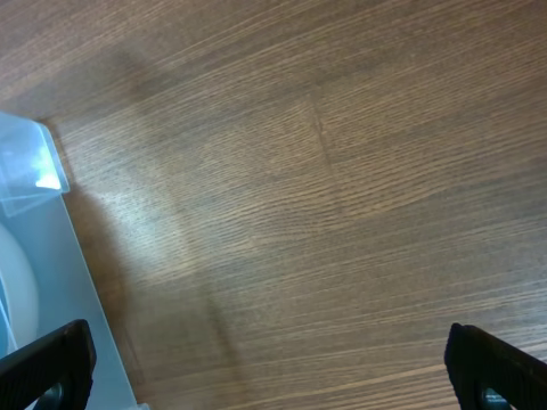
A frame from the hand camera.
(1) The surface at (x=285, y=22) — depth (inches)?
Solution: 10.9 inches or so.
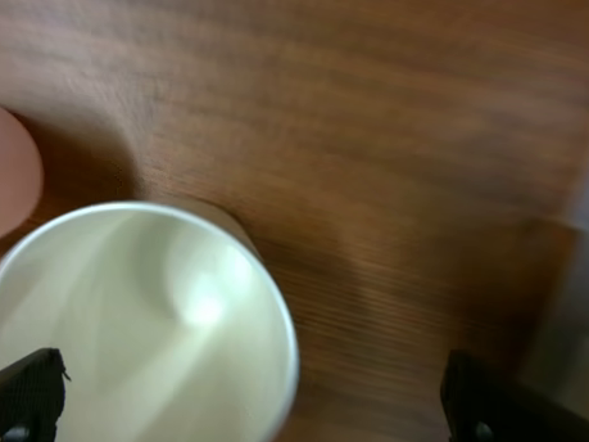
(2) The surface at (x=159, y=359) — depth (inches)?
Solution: 6.1 inches or so.
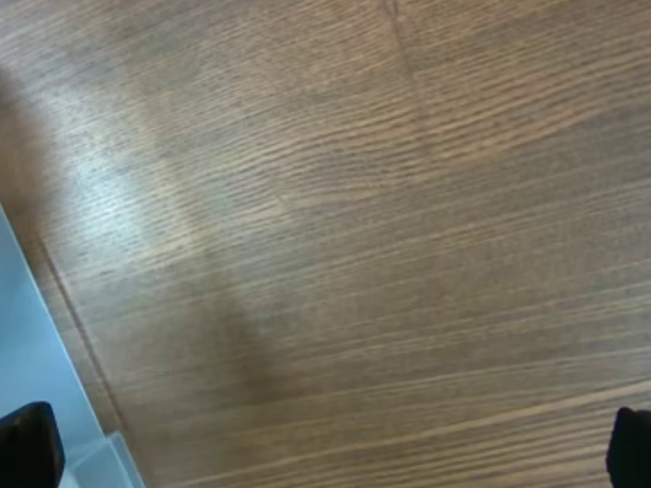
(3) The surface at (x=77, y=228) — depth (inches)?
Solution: 12.2 inches or so.
